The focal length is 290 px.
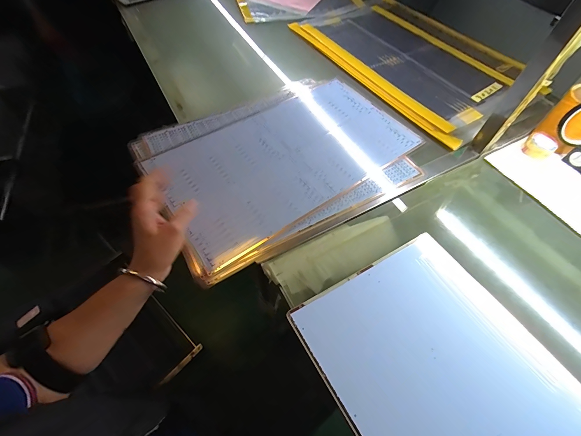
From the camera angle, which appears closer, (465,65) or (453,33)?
(465,65)

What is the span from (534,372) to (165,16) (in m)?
1.337

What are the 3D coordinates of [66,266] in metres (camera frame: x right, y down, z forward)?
(-1.161, 0.253, 1.499)

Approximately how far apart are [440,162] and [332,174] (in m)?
0.217

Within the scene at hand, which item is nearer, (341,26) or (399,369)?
(399,369)

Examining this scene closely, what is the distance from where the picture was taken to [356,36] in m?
0.823

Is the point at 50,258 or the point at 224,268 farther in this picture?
the point at 50,258

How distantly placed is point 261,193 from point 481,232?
0.373 m

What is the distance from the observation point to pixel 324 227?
466 mm

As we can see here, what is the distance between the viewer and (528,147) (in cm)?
57.6

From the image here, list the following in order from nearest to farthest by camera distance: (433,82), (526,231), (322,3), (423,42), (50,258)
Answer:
(526,231), (433,82), (423,42), (322,3), (50,258)

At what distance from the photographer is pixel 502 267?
443 millimetres

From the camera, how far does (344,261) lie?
1.447 ft

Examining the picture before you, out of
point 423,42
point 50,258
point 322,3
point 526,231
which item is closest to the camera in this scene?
point 526,231

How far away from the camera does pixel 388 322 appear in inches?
15.01

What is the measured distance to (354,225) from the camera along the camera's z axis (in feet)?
1.554

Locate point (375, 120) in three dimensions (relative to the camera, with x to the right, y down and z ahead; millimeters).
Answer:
(181, -207, 614)

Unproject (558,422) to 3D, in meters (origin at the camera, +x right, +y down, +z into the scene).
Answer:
(0.314, 0.239, 0.338)

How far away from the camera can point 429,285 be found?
0.407 m

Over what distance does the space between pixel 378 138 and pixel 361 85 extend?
174mm

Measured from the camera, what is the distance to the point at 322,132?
0.594 meters

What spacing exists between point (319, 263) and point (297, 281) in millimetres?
45

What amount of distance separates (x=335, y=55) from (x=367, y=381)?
0.736 m
